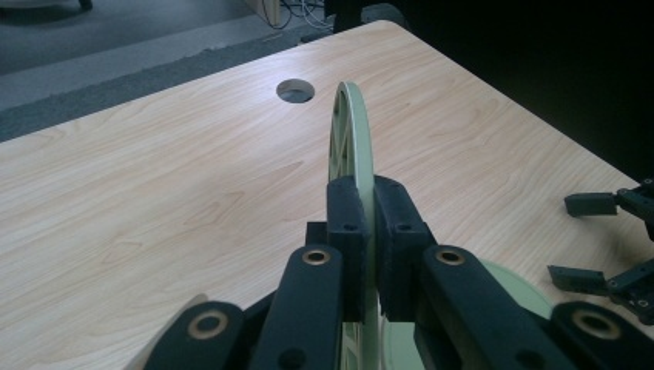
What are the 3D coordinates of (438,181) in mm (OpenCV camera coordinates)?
(122, -5, 365)

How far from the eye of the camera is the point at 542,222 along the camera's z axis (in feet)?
1.13

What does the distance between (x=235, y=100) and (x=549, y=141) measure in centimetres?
40.0

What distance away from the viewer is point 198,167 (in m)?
0.34

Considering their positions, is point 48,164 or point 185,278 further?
point 48,164

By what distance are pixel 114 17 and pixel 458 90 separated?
5.539 ft

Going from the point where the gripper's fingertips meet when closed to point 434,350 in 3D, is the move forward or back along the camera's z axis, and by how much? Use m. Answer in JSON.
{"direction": "back", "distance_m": 0.044}

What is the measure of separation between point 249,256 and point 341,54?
1.103 ft

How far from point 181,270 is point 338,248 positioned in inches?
9.52

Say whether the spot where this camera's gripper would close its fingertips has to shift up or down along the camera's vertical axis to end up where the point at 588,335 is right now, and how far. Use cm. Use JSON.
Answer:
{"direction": "down", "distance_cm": 1.7}

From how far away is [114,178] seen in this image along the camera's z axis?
0.33 m

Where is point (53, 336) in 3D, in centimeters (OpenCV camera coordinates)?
(-19.8, 11.0, 24.0)

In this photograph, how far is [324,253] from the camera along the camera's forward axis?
0.07 metres

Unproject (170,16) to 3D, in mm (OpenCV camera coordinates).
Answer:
(-742, -801, 1572)

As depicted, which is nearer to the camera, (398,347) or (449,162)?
(398,347)

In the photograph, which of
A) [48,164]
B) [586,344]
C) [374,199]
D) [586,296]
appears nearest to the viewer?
[586,344]

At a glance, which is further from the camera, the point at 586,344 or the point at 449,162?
the point at 449,162

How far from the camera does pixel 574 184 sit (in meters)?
0.38

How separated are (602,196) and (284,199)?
1.035 feet

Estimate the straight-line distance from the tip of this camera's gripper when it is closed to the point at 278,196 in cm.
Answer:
22.7

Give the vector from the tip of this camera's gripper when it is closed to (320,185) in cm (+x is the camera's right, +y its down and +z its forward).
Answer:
(-1.7, -0.7, 23.2)

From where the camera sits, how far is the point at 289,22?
1.64 metres

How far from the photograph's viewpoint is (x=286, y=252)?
0.30m

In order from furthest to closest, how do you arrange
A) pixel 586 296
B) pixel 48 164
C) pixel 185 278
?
pixel 48 164 → pixel 586 296 → pixel 185 278

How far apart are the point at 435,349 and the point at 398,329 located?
206 millimetres

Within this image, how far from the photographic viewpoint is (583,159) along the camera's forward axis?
0.41 metres

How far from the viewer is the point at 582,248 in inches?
13.05
